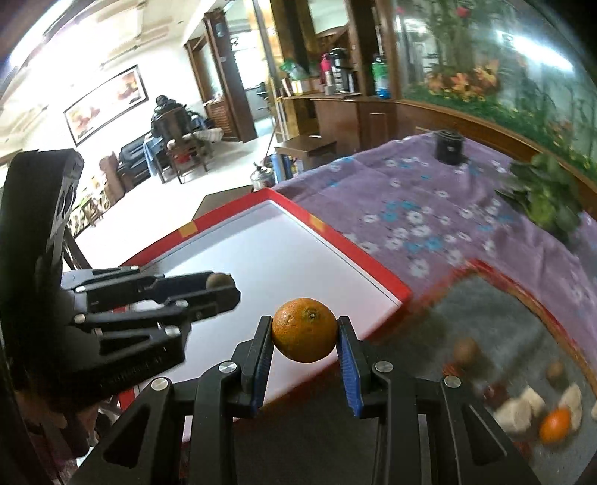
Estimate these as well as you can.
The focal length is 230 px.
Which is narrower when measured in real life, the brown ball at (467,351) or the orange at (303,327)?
the brown ball

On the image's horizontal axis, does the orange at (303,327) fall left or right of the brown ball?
left

